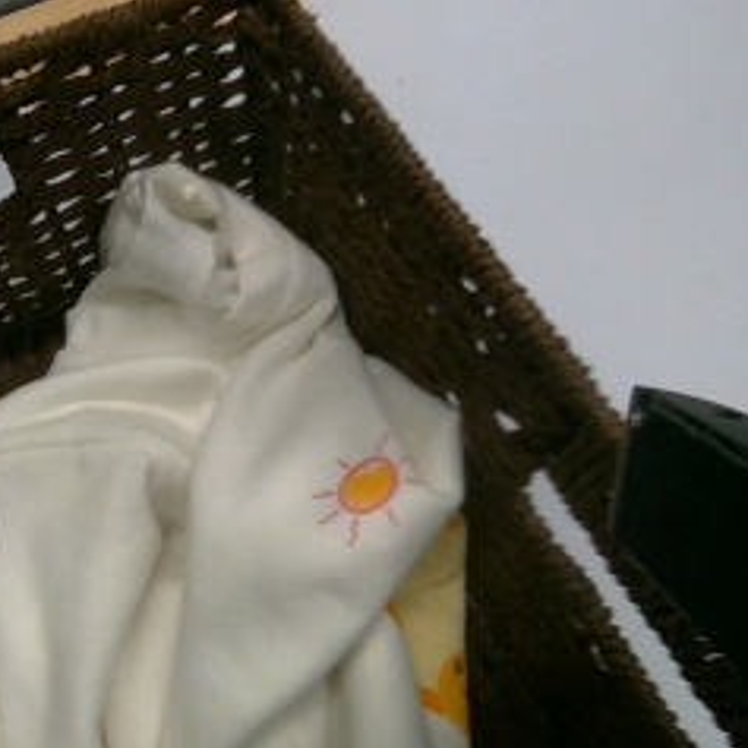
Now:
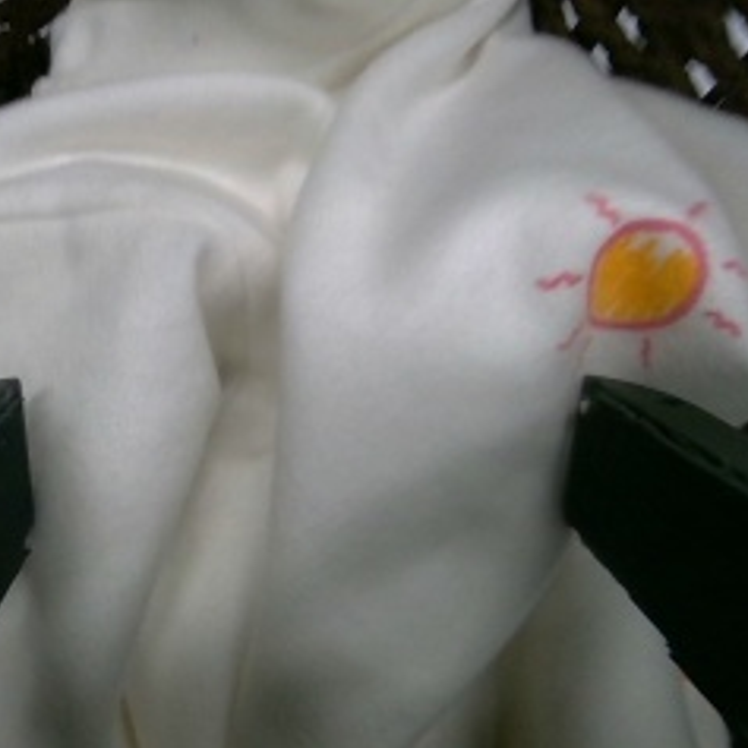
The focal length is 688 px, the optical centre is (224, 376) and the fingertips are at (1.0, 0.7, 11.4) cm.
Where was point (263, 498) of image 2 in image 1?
[180, 605]
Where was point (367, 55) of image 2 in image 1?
[247, 344]
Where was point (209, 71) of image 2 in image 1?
[158, 356]
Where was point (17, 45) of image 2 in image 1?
[43, 314]
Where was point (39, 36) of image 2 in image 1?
[59, 313]
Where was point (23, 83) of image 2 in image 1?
[46, 337]
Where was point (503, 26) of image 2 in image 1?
[326, 327]
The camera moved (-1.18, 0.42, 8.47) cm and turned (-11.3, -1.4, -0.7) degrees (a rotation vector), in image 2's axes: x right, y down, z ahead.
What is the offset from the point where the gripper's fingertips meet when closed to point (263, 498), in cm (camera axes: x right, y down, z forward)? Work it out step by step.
In image 1: (180, 605)
Lens distortion: small
Corrected for the turn = (180, 605) rotated by (11.3, 1.4, 0.7) degrees = (197, 461)
Parallax in x = 197 - 263 = -66 px
Pixels from centre = 197 - 224 = -27 px
Depth = (focal length * move right - pixels from centre * move ahead) / parallax = (688 * (-1.18) - (-27) * 8.47) / (-66) = (-811.84 - (-228.69)) / (-66) = -583.15 / (-66) = 8.8 cm
Right of the camera = (x - centre x) * depth / focal length = (263 - 224) * 8.8 / 688 = 0.5 cm
Down from the camera = (y - centre y) * depth / focal length = (498 - 376) * 8.8 / 688 = 1.6 cm
From the fingertips = (right, down, depth) - fingertips = (0.5, 1.6, 8.8) - (1.0, 0.7, 11.4) = (-0.5, 0.9, -2.6) cm
Between the fingers? maybe
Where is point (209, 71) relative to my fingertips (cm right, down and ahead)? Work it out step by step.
In image 1: (158, 356)
Lens distortion: small
Corrected for the turn = (158, 356) rotated by (11.3, 1.4, 0.7) degrees = (175, 217)
Parallax in y = 217 - 71 = 146 px
Pixels from centre = 217 - 376 = -159 px
Depth = (focal length * move down - pixels from centre * move ahead) / parallax = (688 * 0.42 - (-159) * 8.47) / 146 = (288.96 - (-1346.73)) / 146 = 1635.69 / 146 = 11.2 cm
Right of the camera = (x - centre x) * depth / focal length = (209 - 224) * 11.2 / 688 = -0.2 cm
Down from the camera = (y - centre y) * depth / focal length = (71 - 376) * 11.2 / 688 = -5.0 cm
From the fingertips = (right, down, depth) - fingertips = (-0.2, -5.0, 11.2) - (1.0, 0.7, 11.4) = (-1.2, -5.7, -0.2) cm
Between the fingers? no
